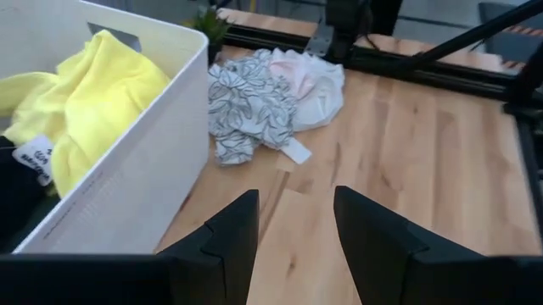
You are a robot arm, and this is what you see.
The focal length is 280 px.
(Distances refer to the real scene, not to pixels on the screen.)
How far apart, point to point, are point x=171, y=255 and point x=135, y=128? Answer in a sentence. Point x=135, y=128 lies at a distance from point x=171, y=255 of about 20.6 cm.
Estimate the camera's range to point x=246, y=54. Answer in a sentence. The z-distance from the camera to point x=246, y=54 is 68.1 cm.
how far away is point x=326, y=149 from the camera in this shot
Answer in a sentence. From the look of it, point x=326, y=149 is 49.1 cm from the camera.
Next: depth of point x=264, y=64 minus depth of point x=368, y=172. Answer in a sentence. The range offset of point x=264, y=64 beyond point x=368, y=172 is 11.0 cm.
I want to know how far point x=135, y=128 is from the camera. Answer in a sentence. Looking through the camera, point x=135, y=128 is about 23.4 cm away.
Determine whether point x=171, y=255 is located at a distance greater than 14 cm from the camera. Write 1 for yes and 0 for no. 0
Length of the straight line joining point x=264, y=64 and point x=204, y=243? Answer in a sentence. In the real scene, point x=264, y=64 and point x=204, y=243 are separated by 54.7 cm, point to point.
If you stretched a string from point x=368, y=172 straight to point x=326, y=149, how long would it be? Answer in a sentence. The distance of point x=368, y=172 from point x=326, y=149 is about 8.2 cm.
